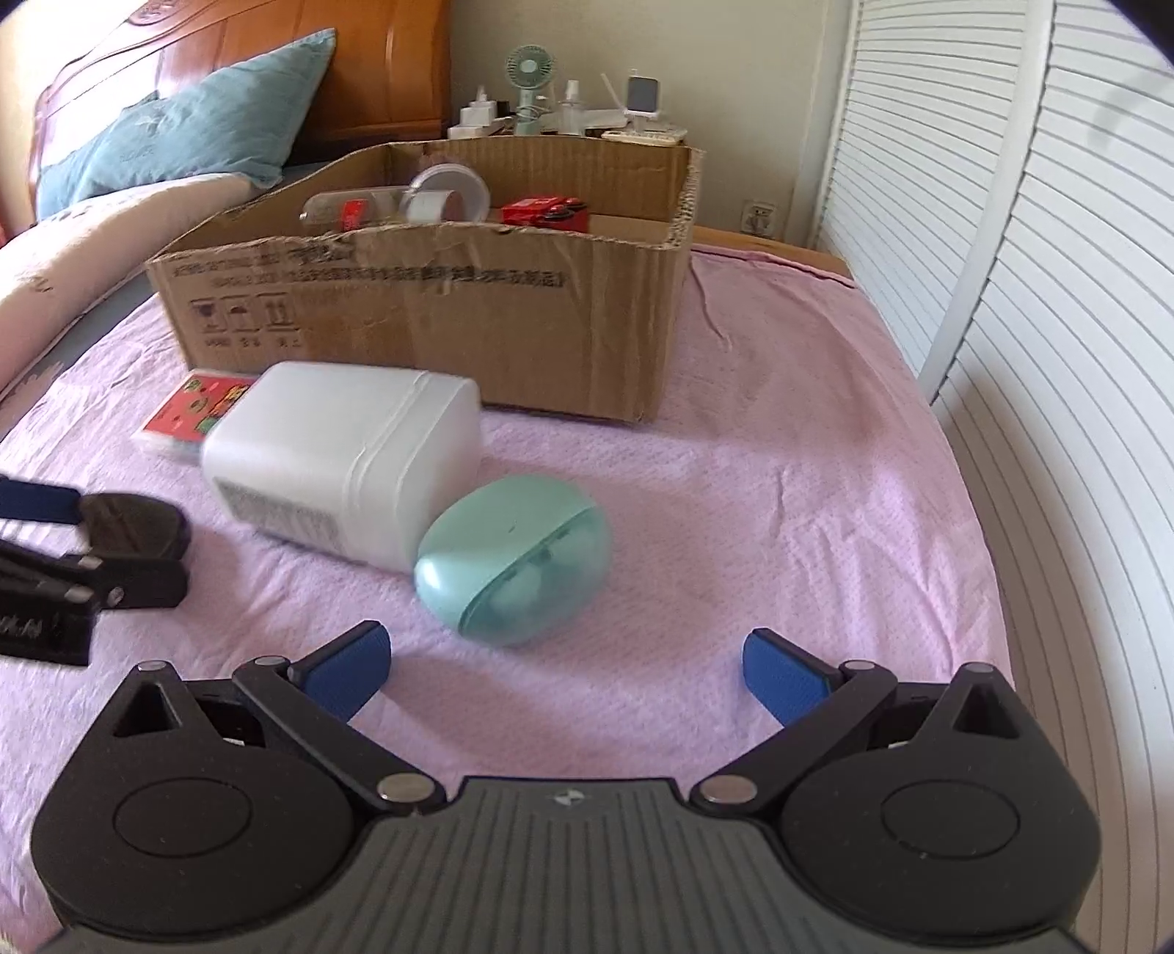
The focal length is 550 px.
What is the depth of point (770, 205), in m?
1.099
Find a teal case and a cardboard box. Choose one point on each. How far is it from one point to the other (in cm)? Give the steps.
Teal case: pixel (519, 555), depth ≈ 14.7 cm
Cardboard box: pixel (560, 323), depth ≈ 18.1 cm
Gap across the image ≈ 7.6 cm
Depth gap = 18.1 − 14.7 = 3.4 cm
Distance = √(gap across the image² + depth gap²) = √(7.6² + 3.4²) = 8.3 cm
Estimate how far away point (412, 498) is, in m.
0.147
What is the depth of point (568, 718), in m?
0.137
